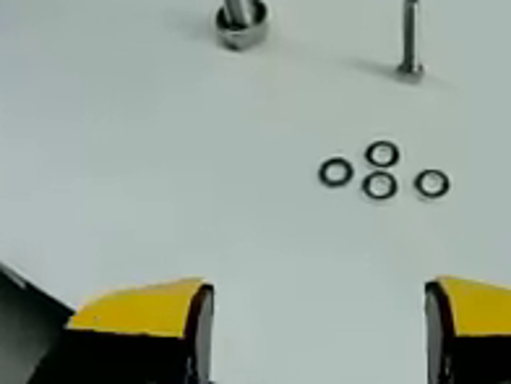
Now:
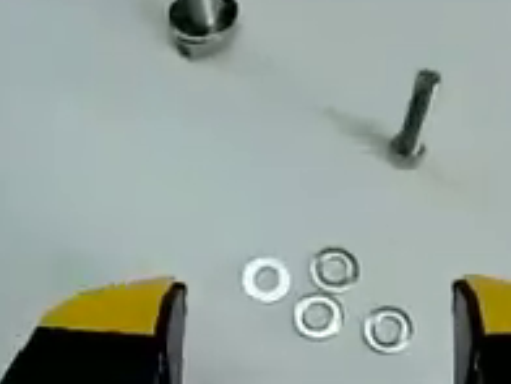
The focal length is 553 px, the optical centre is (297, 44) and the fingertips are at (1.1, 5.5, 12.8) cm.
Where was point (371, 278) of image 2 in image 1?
[410, 155]
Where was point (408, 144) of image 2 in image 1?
[410, 64]
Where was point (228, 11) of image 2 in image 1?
[259, 12]
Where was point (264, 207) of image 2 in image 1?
[317, 133]
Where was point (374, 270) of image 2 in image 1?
[410, 150]
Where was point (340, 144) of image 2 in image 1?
[363, 80]
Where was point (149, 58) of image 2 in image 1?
[205, 58]
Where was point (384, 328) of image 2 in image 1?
[429, 185]
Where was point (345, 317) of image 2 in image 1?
[397, 184]
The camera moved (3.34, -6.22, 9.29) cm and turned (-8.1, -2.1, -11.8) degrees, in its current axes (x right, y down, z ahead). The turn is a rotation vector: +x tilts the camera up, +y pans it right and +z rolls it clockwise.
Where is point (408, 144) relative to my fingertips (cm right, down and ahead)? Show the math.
Same point in image 1: (410, 64)
Lens distortion: small
Corrected for the turn = (410, 64) rotated by (8.1, 2.1, 11.8) degrees = (433, 11)
Shift in y = 11 − 144 = -133 px
Pixels from centre = 11 − 44 = -33 px
Depth = (focal length × move down − pixels from centre × move ahead) / shift = (553 × (-6.22) − (-33) × 9.29) / (-133) = (-3439.66 − (-306.57)) / (-133) = -3133.09 / (-133) = 23.6 cm
Right of the camera ≈ 4.8 cm
Down from the camera ≈ 4.4 cm
From the fingertips = (right, down, depth) − fingertips = (4.8, 4.4, 23.6) − (1.1, 5.5, 12.8) = (3.7, -1.1, 10.8) cm
Between the fingers? no
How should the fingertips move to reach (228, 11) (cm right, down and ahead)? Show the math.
Same point in image 1: (259, 12)
Lens distortion: small
Corrected for the turn = (259, 12) rotated by (8.1, 2.1, 11.8) degrees = (294, -72)
Shift in y = -72 − 11 = -83 px
Pixels from centre = -72 − 44 = -116 px
Depth = (focal length × move down − pixels from centre × move ahead) / shift = (553 × (-6.22) − (-116) × 9.29) / (-83) = (-3439.66 − (-1077.64)) / (-83) = -2362.02 / (-83) = 28.5 cm
Right of the camera = (x − centre x) × depth / focal length = (228 − 297) × 28.5 / 553 = -3.6 cm
Down from the camera = (y − centre y) × depth / focal length = (11 − 44) × 28.5 / 553 = -1.7 cm
From the fingertips = (right, down, depth) − fingertips = (-3.6, -1.7, 28.5) − (1.1, 5.5, 12.8) = (-4.7, -7.2, 15.7) cm
Between the fingers? no
